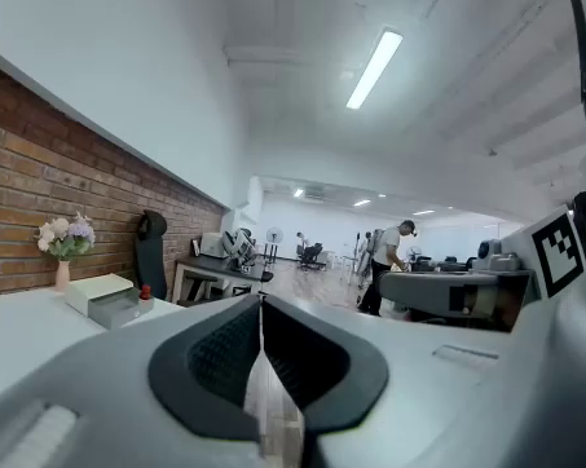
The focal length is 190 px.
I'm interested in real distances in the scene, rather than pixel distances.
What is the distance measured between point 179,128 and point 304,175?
2470 mm

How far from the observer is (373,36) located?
1.300 meters

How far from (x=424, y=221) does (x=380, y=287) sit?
649.5 cm

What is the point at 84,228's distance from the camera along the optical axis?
1.572 feet

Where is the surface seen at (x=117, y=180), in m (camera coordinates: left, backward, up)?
(0.897, -0.729, 0.251)

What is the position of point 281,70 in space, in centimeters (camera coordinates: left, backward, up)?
(7.2, -182.0, 191.8)

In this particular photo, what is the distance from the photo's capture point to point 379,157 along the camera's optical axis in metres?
3.326

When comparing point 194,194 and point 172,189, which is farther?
point 194,194

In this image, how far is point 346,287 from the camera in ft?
16.544

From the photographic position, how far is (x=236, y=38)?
127.6 centimetres

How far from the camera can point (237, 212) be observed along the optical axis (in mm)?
3156

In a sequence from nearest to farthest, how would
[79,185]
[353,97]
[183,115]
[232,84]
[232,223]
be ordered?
[79,185]
[183,115]
[232,84]
[353,97]
[232,223]

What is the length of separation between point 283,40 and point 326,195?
4.003m

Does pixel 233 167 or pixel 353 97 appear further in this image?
pixel 233 167

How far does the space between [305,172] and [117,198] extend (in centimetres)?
288.8

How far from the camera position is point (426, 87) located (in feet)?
6.392

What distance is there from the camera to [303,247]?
18.583ft

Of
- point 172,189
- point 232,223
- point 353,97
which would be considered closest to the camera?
point 172,189

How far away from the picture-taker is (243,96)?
2.314 m

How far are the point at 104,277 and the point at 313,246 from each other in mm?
5282

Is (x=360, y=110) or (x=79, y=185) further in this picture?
(x=360, y=110)

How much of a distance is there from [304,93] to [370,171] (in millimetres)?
1810

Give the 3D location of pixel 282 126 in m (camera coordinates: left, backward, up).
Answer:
(0.139, -3.101, 1.895)
